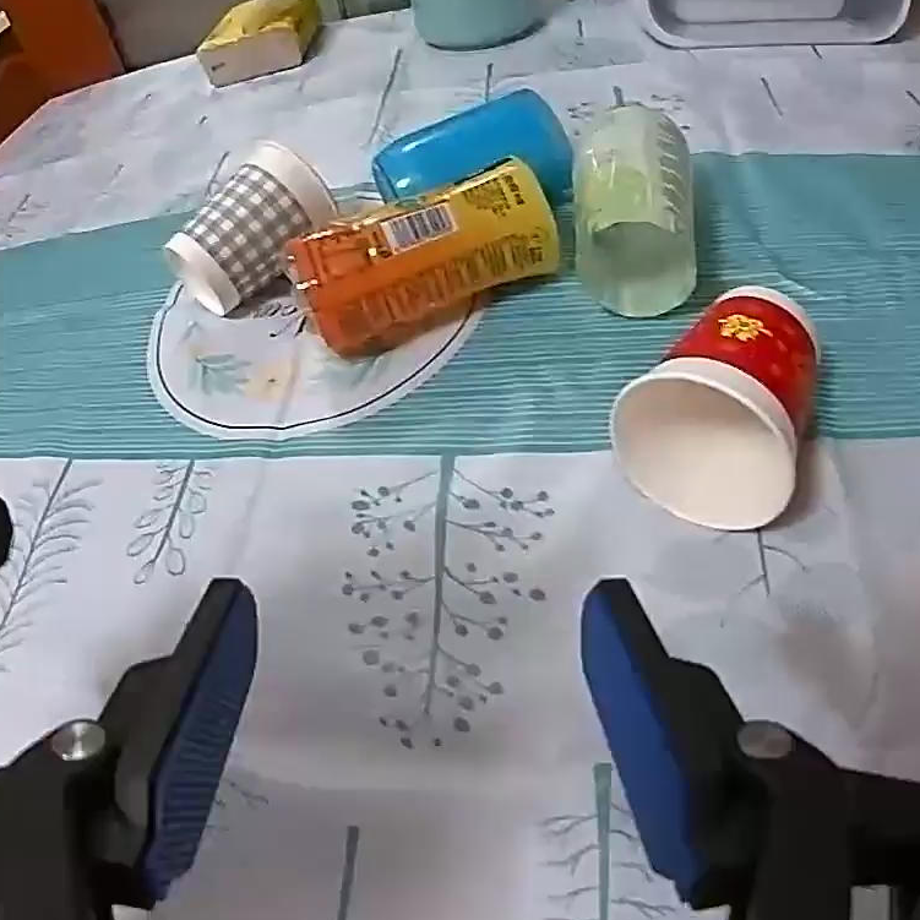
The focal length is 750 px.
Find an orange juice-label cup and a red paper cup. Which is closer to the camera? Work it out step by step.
Orange juice-label cup: at (377, 277), depth ≈ 34.5 cm
Red paper cup: at (705, 431), depth ≈ 27.2 cm
Compare the depths: 27.2 < 34.5
Closer to the camera: red paper cup
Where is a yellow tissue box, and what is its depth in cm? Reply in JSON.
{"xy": [268, 33], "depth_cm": 65.9}
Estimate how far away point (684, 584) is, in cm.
26.0
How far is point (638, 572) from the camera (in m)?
0.268
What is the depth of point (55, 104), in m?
0.843
